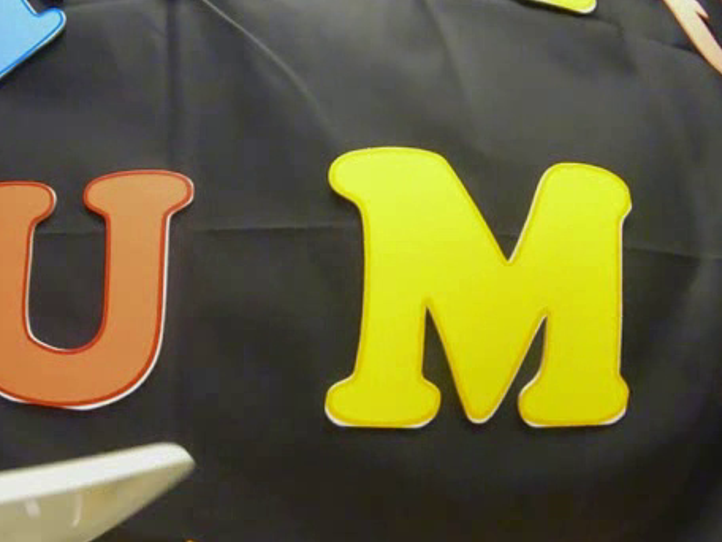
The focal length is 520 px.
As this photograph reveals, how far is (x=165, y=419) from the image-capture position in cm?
44.9

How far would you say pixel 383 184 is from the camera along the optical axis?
503 millimetres

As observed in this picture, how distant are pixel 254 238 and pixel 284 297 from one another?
0.233 ft

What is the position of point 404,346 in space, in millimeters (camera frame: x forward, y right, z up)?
(478, 43, -77)

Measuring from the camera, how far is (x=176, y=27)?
53.1cm

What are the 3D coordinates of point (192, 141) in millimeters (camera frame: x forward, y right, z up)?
(504, -166, 159)

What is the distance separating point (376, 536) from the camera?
1.514 feet

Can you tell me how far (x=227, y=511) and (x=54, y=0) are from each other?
765 mm

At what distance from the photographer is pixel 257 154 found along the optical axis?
1.662 ft

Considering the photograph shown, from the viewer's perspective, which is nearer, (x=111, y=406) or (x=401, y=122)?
(x=111, y=406)

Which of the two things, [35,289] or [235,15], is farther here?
[235,15]

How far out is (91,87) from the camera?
50.7cm

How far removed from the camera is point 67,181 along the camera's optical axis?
1.578 feet

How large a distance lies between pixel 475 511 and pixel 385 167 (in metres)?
0.40

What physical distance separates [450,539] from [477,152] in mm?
441

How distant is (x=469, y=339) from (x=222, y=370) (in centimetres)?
24.3

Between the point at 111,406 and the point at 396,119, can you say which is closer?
the point at 111,406

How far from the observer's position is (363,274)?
0.49 metres

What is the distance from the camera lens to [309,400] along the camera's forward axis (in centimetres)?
46.7

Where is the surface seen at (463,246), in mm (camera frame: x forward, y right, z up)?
(497, 103, 29)

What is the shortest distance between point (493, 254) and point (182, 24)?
449mm
